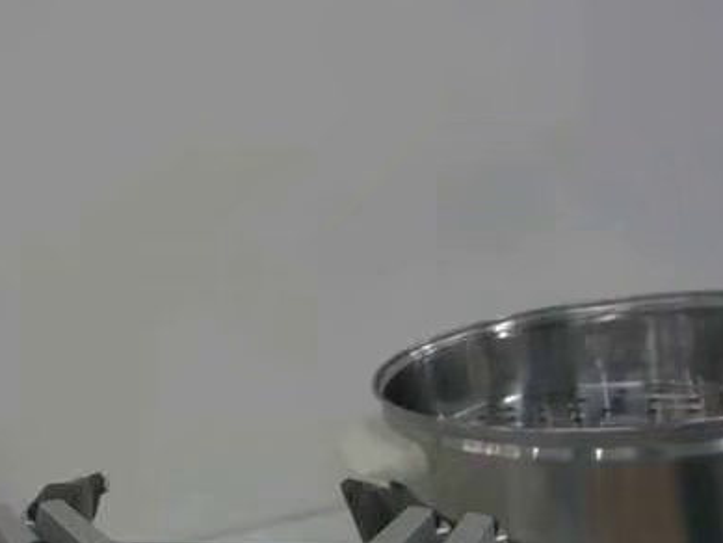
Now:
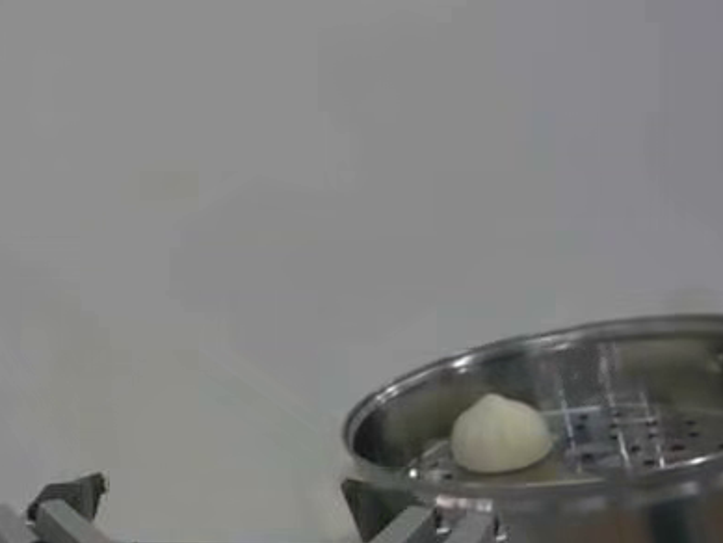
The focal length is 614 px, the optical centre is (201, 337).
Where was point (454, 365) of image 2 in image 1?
[493, 329]
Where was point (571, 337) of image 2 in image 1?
[619, 308]
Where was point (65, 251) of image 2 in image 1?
[109, 192]
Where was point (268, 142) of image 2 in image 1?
[320, 93]
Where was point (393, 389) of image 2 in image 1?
[428, 347]
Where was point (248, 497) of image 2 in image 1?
[271, 451]
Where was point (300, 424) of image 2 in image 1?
[329, 383]
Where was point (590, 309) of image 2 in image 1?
[640, 289]
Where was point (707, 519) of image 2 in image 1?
out of view
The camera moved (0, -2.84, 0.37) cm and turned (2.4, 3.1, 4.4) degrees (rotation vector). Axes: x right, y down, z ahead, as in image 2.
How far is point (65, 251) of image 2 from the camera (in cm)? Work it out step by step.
Match in image 1: (109, 192)
Lens distortion: small
With the camera's turn undone = (109, 192) rotated by (-2.4, -3.1, -4.4) degrees = (66, 226)
Parallax in y = 226 - 251 = -25 px
Pixels from centre = 226 - 337 = -111 px
Depth = (focal length * move down - pixels from centre * move ahead) / parallax = (614 * (-2.84) - (-111) * 0.37) / (-25) = (-1743.76 - (-41.07)) / (-25) = -1702.69 / (-25) = 68.1 cm
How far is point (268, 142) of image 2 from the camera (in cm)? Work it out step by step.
Match in image 1: (320, 93)
Lens distortion: small
With the camera's turn undone = (320, 93) rotated by (-2.4, -3.1, -4.4) degrees = (267, 117)
Parallax in y = 117 - 142 = -25 px
Pixels from centre = 117 - 337 = -220 px
Depth = (focal length * move down - pixels from centre * move ahead) / parallax = (614 * (-2.84) - (-220) * 0.37) / (-25) = (-1743.76 - (-81.4)) / (-25) = -1662.36 / (-25) = 66.5 cm
